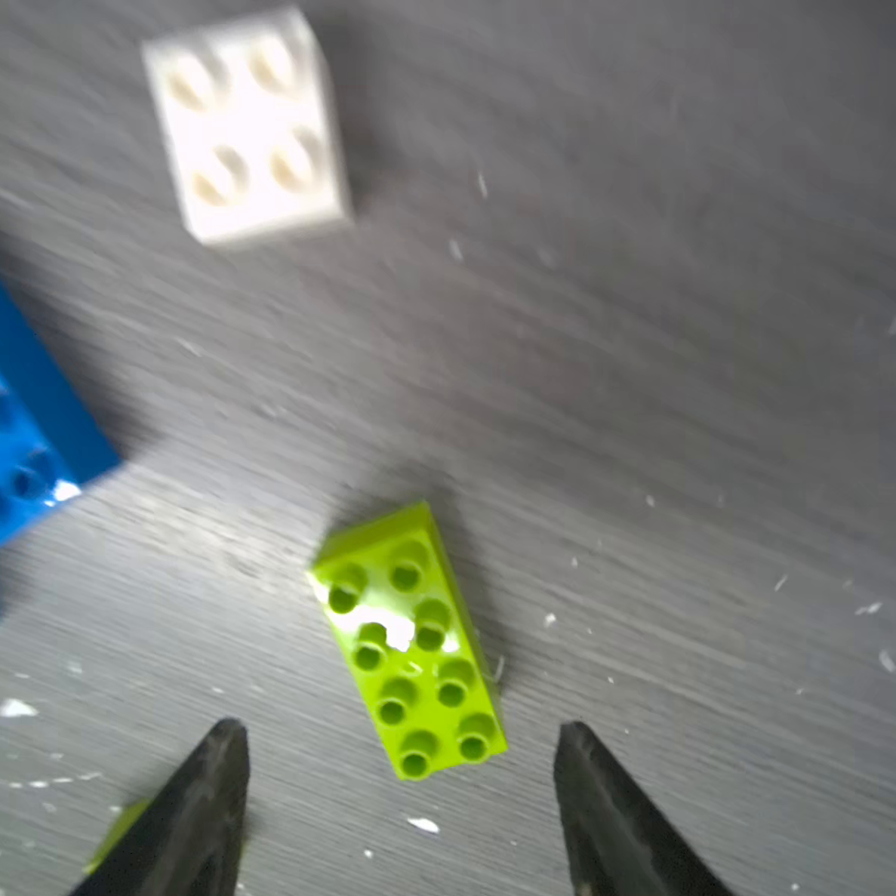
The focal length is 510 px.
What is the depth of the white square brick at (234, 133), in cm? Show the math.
Actual span ≈ 3.3 cm
Edges: (168, 149), (334, 110)
Span in pixels = √((334 − 168)² + (149 − 110)²) = 171 px
Depth = focal length × actual span ÷ span in pixels = 510 × 3.3 ÷ 171 = 9.8 cm
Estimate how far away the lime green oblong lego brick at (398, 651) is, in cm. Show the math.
Actual span ≈ 3.2 cm
Edges: (349, 669), (472, 624)
Span in pixels = √((472 − 349)² + (669 − 624)²) = 131 px
Depth = focal length × actual span ÷ span in pixels = 510 × 3.2 ÷ 131 = 12.5 cm
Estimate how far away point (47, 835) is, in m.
0.175
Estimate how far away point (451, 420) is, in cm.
13.0
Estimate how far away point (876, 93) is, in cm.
10.7
